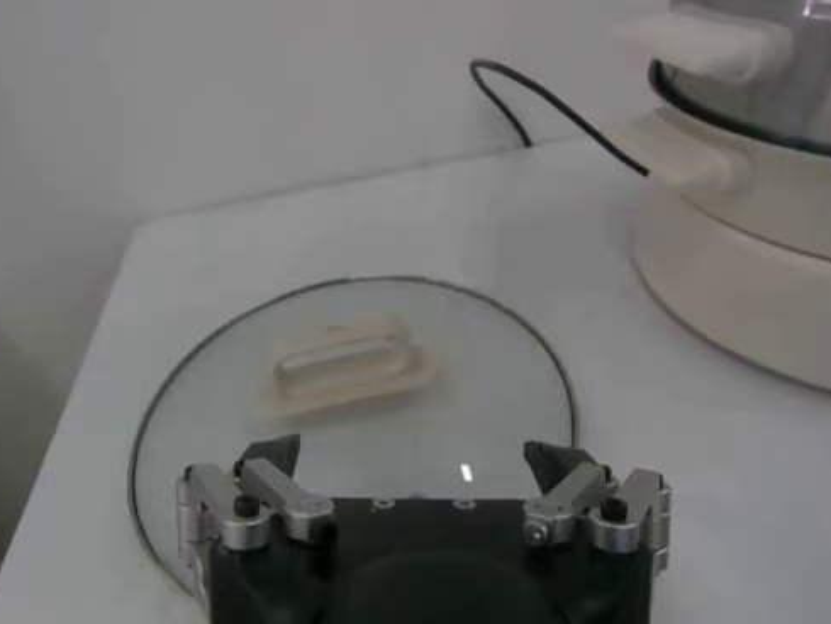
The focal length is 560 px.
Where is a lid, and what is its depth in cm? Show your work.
Pixel: (390, 367)
Edges: (130, 466), (555, 356)
Size in pixels = √((555 - 130)² + (466 - 356)²) = 439 px
Actual size ≈ 28.2 cm
Depth = focal length × actual size / size in pixels = 560 × 28.2 / 439 = 36.0 cm
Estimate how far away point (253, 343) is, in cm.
41.8
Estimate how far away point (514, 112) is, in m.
0.621
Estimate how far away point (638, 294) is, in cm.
41.9
